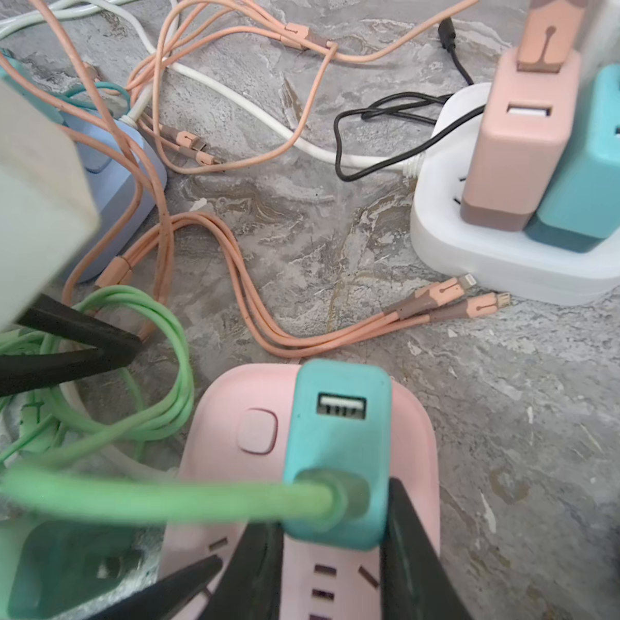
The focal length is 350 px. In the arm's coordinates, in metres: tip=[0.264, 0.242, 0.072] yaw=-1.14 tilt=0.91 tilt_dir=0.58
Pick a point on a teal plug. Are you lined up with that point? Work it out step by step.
Teal plug: pixel (340, 414)
Where the gripper would land if it went straight down: (317, 501)
Gap right in the image ≈ 0.009 m
Gap up in the image ≈ 0.019 m
Image right, in the arm's axes = (cos(yaw), sin(yaw)) = (cos(-1.14), sin(-1.14)) = (0.418, -0.909)
Image up, in the arm's axes = (-sin(yaw), cos(yaw)) = (0.909, 0.418)
Move = gap right · image right + gap up · image up = 0.009 · (0.418, -0.909) + 0.019 · (0.909, 0.418) = (0.021, 0.000) m
Target = tip + move = (0.264, 0.242) + (0.021, 0.000) = (0.285, 0.242) m
Length of the move = √(0.021² + 0.000²) = 0.021 m
Lined up (within 0.02 m)? 0.021 ≥ 0.02, so no
